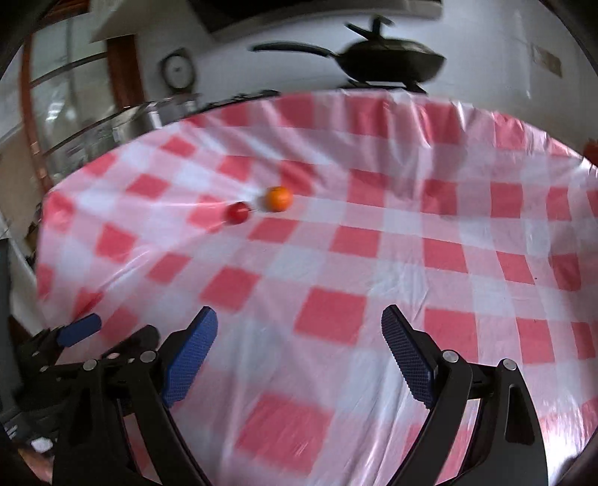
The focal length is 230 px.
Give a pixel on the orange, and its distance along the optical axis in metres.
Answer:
[279,199], 0.339 metres

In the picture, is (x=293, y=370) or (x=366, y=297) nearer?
(x=293, y=370)

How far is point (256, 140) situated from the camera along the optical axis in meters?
0.349

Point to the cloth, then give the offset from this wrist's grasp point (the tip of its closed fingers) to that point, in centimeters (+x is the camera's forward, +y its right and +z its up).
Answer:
[374,262], offset (11.8, 8.1, 2.1)

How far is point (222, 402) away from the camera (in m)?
0.144

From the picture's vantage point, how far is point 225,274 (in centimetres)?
25.9

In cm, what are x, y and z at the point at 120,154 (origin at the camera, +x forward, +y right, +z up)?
(26.9, -29.6, 15.4)

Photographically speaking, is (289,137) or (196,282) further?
(289,137)

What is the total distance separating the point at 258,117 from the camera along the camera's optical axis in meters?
0.320

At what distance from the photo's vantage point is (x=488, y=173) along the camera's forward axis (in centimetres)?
23.2

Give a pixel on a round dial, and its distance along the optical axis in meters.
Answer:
(179, 71), 0.797 meters

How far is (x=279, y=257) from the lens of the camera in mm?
273

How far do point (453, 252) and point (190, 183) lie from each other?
1.274ft

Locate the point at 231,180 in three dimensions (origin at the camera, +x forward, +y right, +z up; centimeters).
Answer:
(36.3, -11.5, 11.4)

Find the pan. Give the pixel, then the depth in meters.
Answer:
(389, 62), 0.354 meters

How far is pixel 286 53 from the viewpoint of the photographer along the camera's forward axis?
0.683m

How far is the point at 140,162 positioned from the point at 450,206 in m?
0.488

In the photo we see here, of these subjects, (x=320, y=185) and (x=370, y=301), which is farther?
(x=320, y=185)

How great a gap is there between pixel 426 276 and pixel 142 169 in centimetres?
42.6

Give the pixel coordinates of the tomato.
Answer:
[237,212]

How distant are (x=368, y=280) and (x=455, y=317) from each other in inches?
3.89

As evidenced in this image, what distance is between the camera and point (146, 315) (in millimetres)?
217
